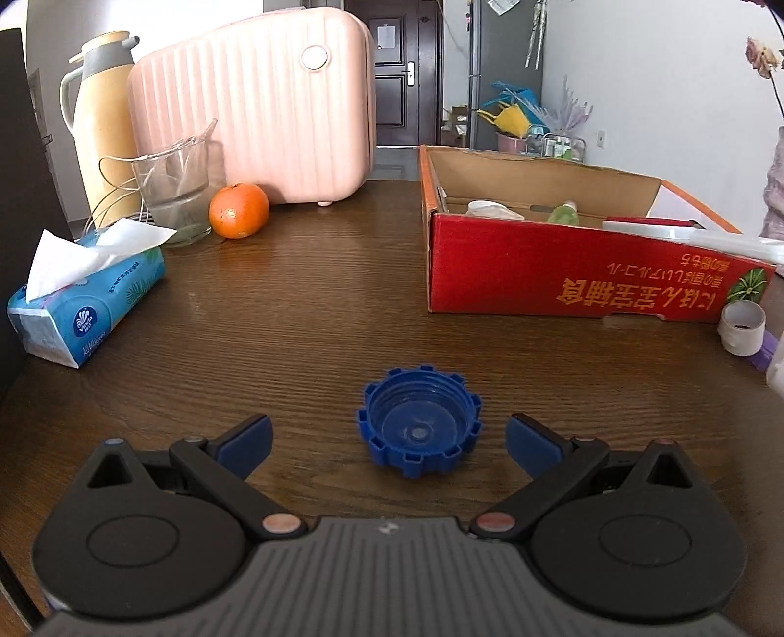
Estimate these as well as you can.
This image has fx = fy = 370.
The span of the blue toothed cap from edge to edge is 0.052 metres.
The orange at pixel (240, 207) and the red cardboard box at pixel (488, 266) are 0.247 metres apart.
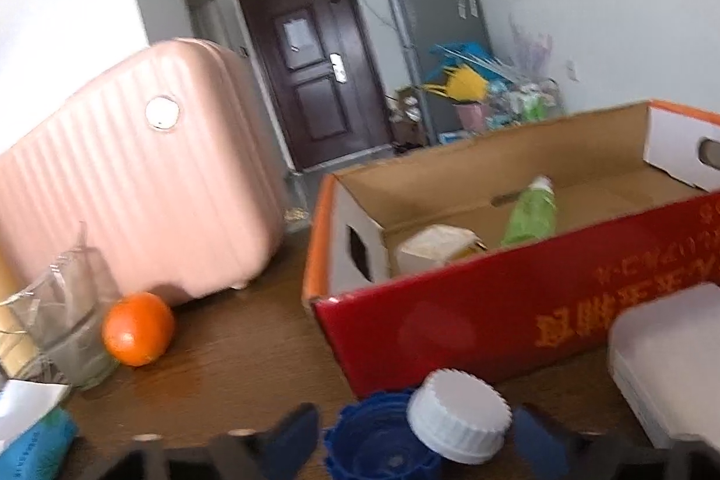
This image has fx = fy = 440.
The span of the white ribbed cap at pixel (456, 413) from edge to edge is 0.039 metres.
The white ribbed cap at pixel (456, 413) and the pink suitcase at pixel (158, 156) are 0.309 metres apart.
